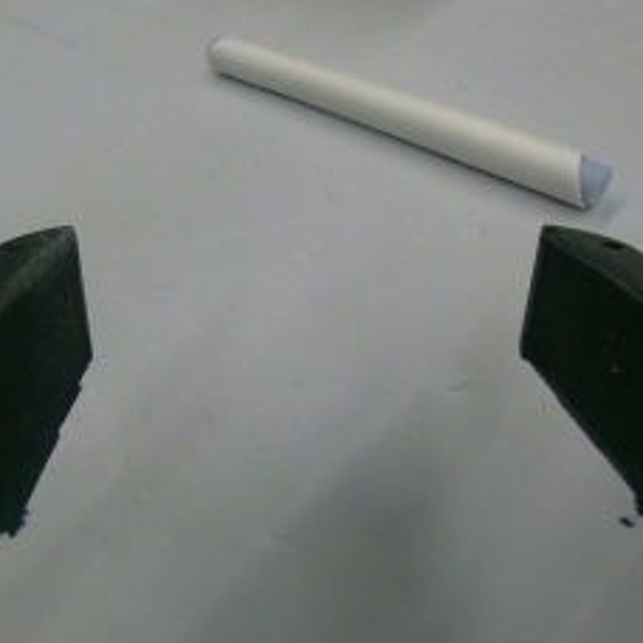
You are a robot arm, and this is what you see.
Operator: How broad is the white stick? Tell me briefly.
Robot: Approximately 0.5 inches.
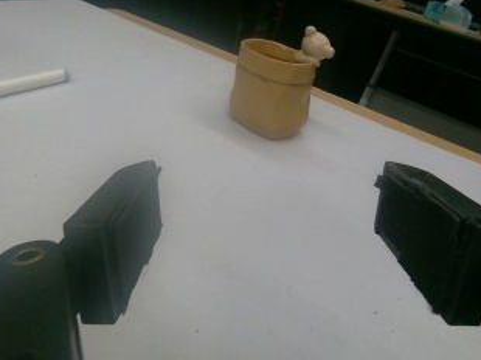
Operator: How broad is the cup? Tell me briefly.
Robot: Approximately 2.9 inches.
